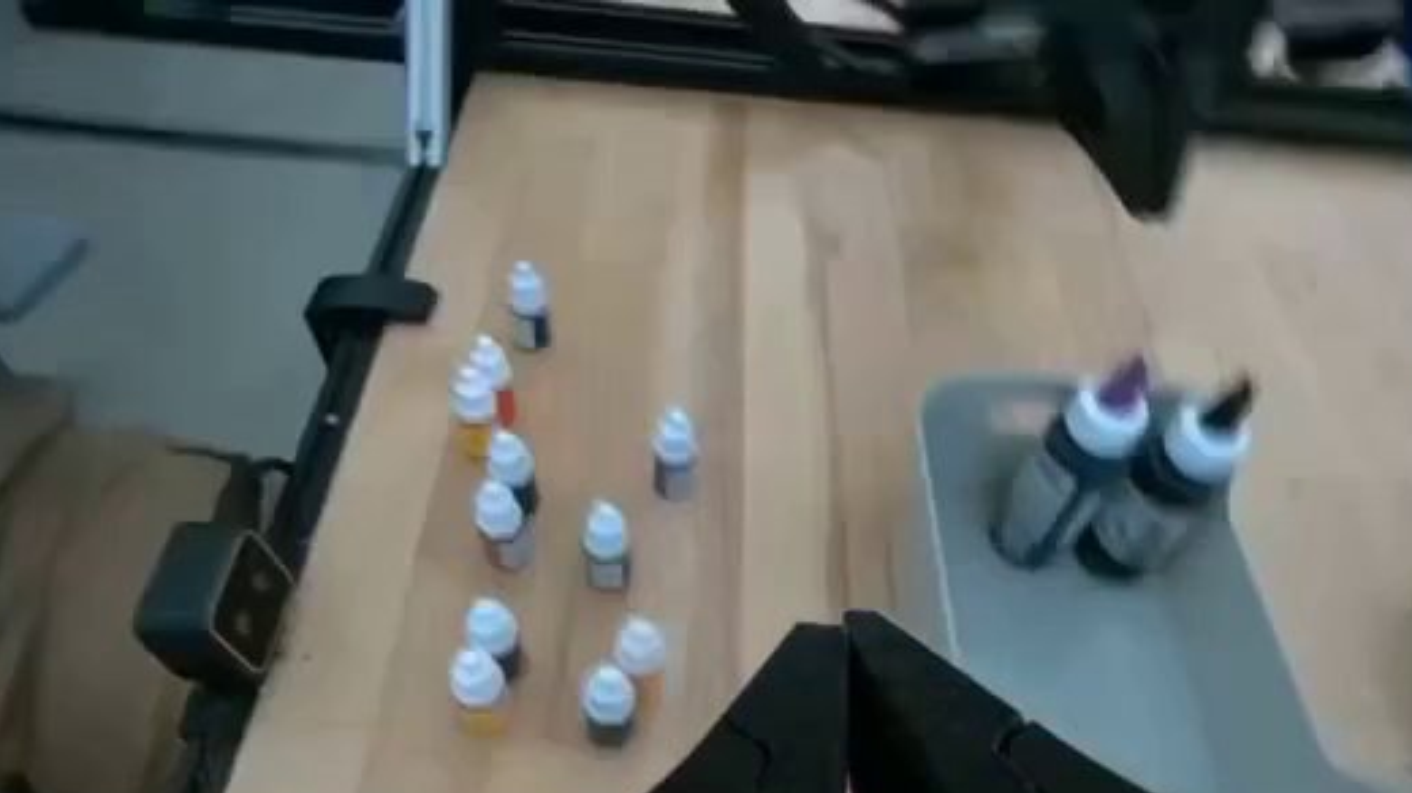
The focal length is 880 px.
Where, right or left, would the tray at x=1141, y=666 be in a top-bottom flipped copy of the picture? right
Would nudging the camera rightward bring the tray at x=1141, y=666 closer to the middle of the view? yes
